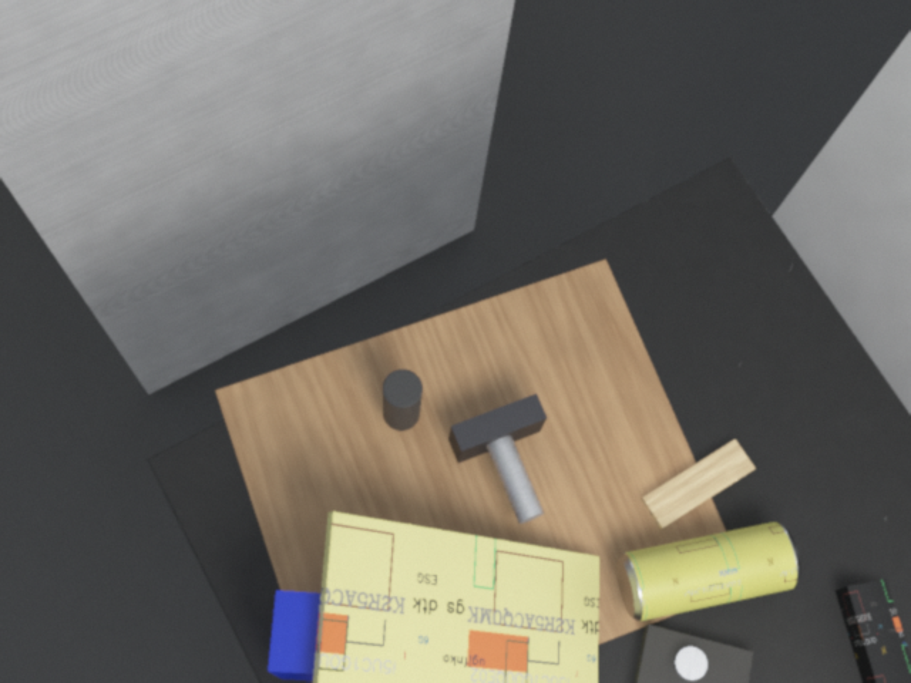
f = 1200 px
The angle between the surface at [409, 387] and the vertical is 90 deg.
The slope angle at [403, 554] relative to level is 31 deg.
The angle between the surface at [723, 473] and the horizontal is 0 deg.
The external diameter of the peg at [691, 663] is 25 mm.
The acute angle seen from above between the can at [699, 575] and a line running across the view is 12 deg.
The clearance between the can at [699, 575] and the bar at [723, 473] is 20 mm.
